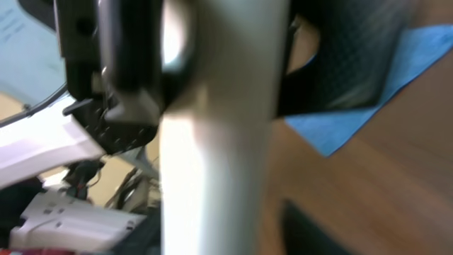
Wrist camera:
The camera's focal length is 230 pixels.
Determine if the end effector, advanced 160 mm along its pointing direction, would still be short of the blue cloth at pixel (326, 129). Yep
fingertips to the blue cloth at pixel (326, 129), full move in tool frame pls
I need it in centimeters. Move 20.1 cm to the right, 15.2 cm down and 34.8 cm forward.
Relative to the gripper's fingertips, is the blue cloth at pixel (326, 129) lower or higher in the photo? In the photo, the blue cloth at pixel (326, 129) appears higher than the gripper's fingertips.
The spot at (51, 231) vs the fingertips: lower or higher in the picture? In the picture, the spot at (51, 231) appears lower than the fingertips.
